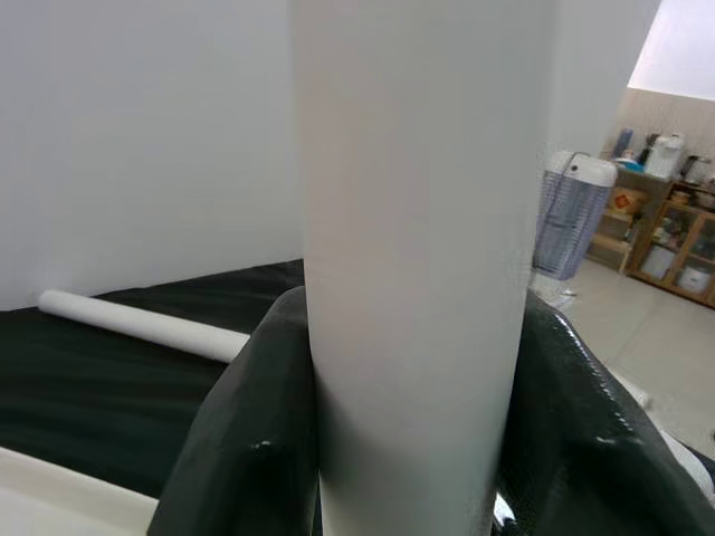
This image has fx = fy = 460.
[request] does the point at <447, 500> sit closer to the lens than the point at <165, 357> does
Return a boolean.
[reply] true
[request] Tell me the distance from the viewpoint to the point at <428, 257>.
[reply] Roughly 5.6cm.
[request] What is the distance between the camera and the point at <514, 264>?
[reply] Approximately 6.0cm.
[request] So how far away from us is the point at <513, 440> in this picture?
[reply] I'd estimate 6.7cm.
